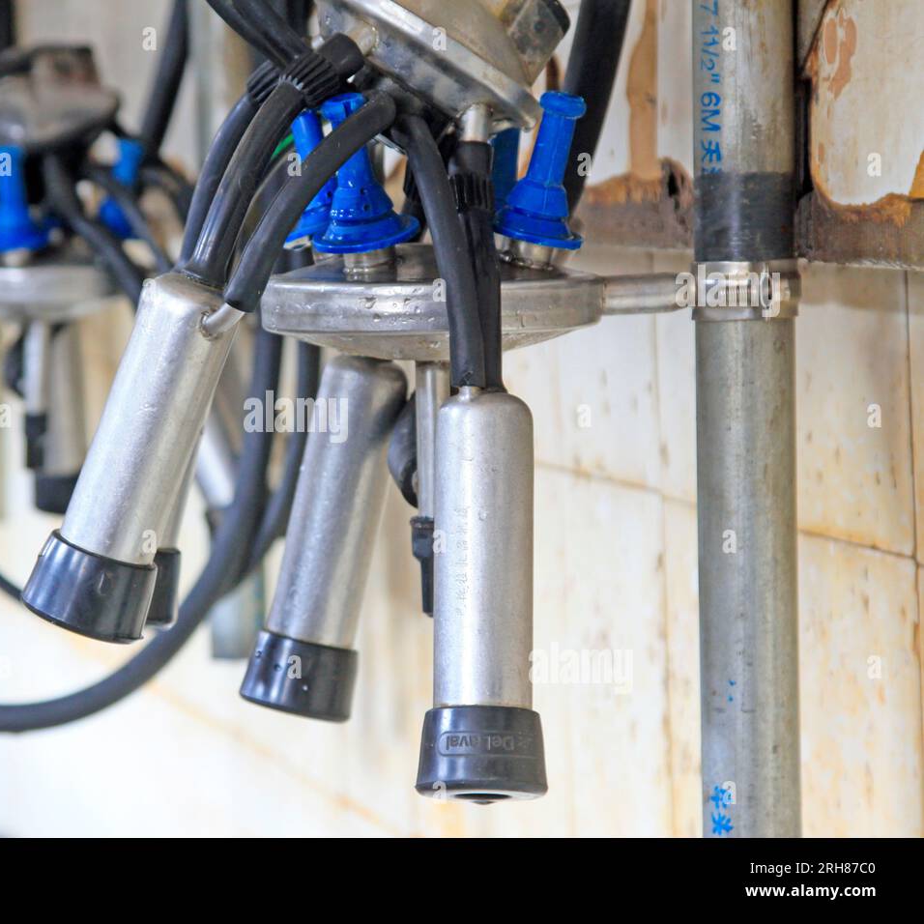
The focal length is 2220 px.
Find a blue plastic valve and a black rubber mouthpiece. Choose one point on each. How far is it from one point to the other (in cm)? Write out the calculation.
Blue plastic valve: at (360, 197), depth ≈ 103.2 cm
Black rubber mouthpiece: at (90, 592), depth ≈ 95.5 cm
Gap across the image ≈ 21.5 cm
Depth gap = 103.2 - 95.5 = 7.7 cm
Distance = sqrt(gap across the image^2 + depth gap^2) = sqrt(21.5^2 + 7.7^2) = 22.8 cm
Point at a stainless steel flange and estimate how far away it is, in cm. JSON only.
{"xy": [419, 307], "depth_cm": 99.0}
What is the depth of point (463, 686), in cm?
93.1
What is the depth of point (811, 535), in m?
1.318
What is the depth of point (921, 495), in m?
1.207
